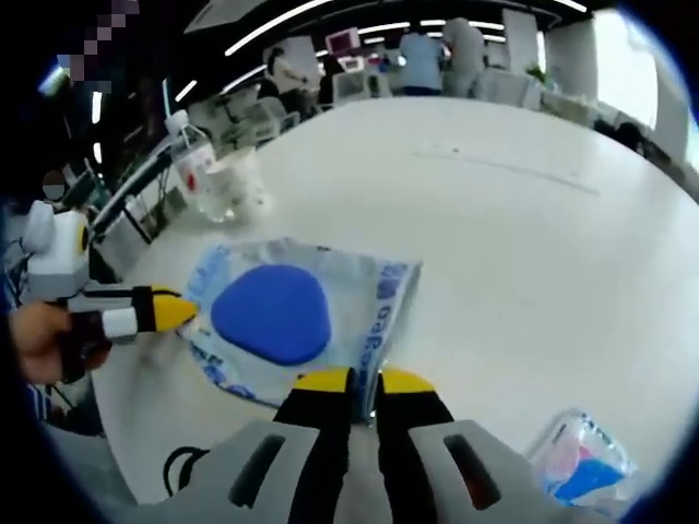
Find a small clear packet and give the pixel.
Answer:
(579, 464)

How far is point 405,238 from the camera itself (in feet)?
0.629

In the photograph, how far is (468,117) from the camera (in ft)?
1.396

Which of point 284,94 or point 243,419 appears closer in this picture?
point 243,419

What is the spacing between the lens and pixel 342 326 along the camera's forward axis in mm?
142

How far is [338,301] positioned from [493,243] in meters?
0.132

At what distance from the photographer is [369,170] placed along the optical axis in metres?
0.290

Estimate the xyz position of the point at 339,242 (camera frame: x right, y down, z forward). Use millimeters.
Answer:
(-19, -21, 205)

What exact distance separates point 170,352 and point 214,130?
5.481 m

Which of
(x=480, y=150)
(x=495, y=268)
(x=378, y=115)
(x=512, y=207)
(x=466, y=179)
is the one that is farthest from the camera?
(x=378, y=115)

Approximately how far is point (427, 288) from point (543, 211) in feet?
0.538

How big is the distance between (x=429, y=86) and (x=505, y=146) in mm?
2149

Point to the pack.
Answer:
(289, 311)

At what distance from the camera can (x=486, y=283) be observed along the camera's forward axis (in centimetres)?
14.7

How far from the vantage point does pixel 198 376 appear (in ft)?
0.451

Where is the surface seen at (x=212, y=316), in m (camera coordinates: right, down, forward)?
(-0.127, 0.043, 0.166)

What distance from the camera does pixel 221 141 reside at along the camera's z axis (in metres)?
3.287

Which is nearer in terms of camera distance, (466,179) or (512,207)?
(512,207)

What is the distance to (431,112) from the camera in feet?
1.575
